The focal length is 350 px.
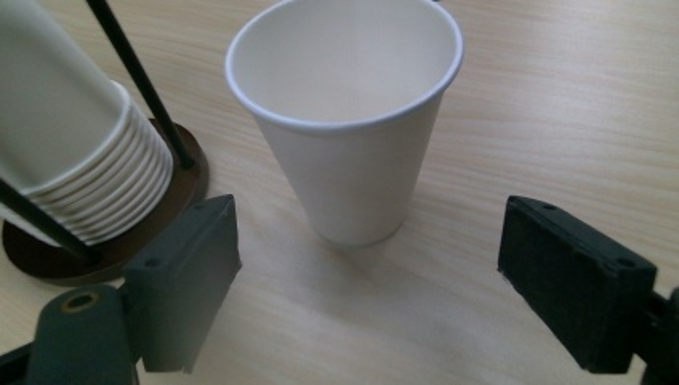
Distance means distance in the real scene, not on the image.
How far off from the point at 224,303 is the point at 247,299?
1.0cm

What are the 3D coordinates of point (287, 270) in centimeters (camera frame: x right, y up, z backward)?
(-2.4, -3.6, -16.2)

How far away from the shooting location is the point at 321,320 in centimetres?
14.7

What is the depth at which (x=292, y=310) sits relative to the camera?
15.0 centimetres

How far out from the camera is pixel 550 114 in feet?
0.664

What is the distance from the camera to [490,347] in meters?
0.134

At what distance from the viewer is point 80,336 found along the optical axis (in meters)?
0.052

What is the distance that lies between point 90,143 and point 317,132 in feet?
0.354

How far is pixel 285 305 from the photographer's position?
0.498ft

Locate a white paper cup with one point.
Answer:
(346, 121)

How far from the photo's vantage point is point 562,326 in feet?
0.247

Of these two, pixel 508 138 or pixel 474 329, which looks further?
pixel 508 138

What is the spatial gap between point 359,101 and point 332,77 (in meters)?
0.018

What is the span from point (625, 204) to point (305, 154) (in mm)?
159

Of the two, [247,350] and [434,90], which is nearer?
[434,90]

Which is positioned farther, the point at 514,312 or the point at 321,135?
the point at 514,312

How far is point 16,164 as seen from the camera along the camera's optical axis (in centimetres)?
12.6

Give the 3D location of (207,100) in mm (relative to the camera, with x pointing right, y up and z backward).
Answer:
(-92, 64, -243)
